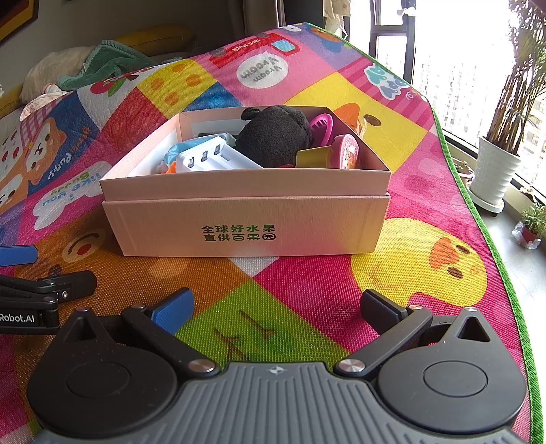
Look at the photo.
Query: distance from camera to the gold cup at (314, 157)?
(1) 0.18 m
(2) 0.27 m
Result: 1
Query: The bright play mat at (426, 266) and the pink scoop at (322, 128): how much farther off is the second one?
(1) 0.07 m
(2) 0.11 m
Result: 1
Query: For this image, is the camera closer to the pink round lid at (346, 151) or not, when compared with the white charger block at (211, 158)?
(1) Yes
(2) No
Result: 1
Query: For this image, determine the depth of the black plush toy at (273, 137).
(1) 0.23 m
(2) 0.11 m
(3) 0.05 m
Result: 1
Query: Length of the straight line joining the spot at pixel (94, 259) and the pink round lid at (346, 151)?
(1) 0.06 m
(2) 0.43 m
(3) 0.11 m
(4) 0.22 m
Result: 4
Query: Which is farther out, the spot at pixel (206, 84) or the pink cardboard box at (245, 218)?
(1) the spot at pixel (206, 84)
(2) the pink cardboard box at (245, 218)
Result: 1
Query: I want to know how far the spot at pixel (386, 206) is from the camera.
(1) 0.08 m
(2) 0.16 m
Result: 2
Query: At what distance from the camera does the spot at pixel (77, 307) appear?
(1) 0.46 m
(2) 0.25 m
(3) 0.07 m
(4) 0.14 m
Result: 4
